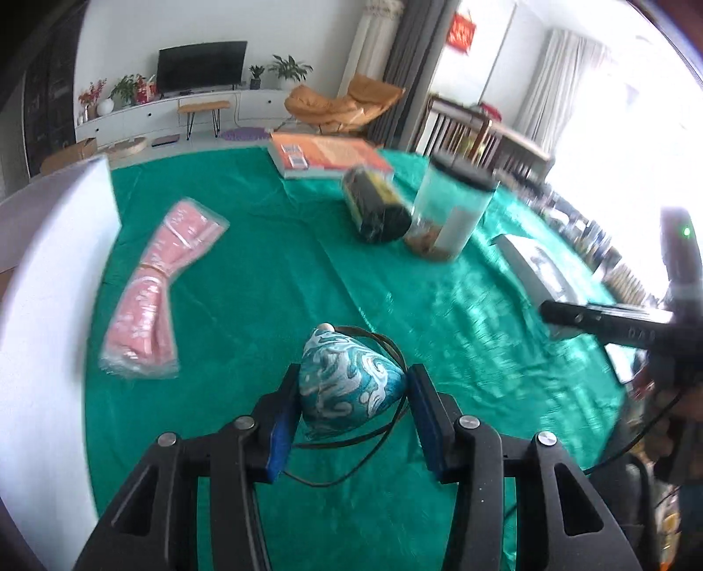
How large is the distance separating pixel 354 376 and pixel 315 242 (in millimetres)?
212

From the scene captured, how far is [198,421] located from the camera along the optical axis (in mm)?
142

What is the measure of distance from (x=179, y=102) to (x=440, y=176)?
2650 millimetres

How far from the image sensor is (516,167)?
2.51 metres

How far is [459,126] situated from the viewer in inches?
72.05

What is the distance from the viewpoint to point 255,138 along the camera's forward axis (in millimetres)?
1853

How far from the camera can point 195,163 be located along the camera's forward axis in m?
0.36

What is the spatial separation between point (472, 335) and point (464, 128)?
2304 millimetres

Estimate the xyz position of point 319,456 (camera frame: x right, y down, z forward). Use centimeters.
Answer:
(-2.3, 9.7, 15.0)

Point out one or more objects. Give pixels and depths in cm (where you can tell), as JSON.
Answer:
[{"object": "pack", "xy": [540, 268], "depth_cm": 23.2}, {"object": "dark roll", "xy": [376, 206], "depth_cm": 28.9}, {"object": "teal patterned fabric pouch", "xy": [346, 387], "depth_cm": 9.6}, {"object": "white box", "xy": [48, 307]}, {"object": "green tablecloth", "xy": [263, 272], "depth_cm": 23.8}, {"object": "book", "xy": [325, 153], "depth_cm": 41.4}]

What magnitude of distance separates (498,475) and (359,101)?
246.6 centimetres

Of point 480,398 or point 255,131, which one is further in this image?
point 255,131

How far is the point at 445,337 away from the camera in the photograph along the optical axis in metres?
0.24

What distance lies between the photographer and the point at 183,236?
0.20m

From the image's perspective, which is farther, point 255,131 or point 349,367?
point 255,131

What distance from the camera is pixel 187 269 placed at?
21.8 cm

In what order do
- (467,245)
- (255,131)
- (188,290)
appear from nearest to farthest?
(188,290), (467,245), (255,131)

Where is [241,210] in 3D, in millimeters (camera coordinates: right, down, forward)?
(-137, -111, 294)
